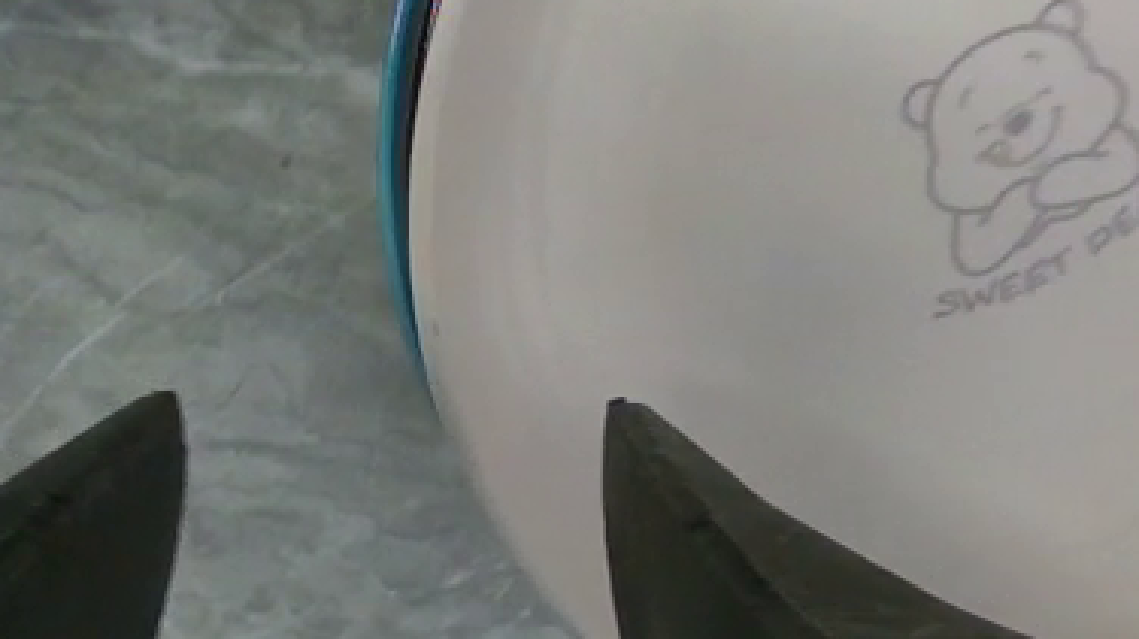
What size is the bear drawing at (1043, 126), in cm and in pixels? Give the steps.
Real size ~ 3.3 cm
Edge pixels: (927, 187), (1123, 85)
Size in pixels = sqrt((1123 - 927)**2 + (187 - 85)**2) = 221 px
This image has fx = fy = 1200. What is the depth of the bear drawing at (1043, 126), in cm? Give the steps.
Depth = focal length * real size / size in pixels = 1200 * 3.3 / 221 = 17.9 cm
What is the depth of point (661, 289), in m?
0.183
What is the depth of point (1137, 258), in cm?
19.2
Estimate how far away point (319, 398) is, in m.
0.216
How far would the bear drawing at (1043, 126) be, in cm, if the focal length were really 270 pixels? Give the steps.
Depth = focal length * real size / size in pixels = 270 * 3.3 / 221 = 4.0 cm
